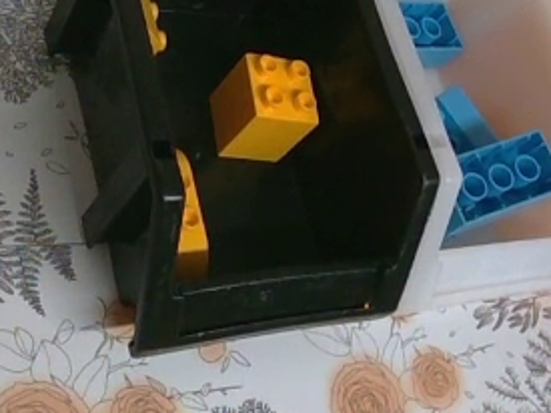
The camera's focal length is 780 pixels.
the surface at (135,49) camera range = 26.4 cm
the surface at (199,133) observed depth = 35.9 cm
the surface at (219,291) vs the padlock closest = No padlock visible
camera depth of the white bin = 37.4 cm
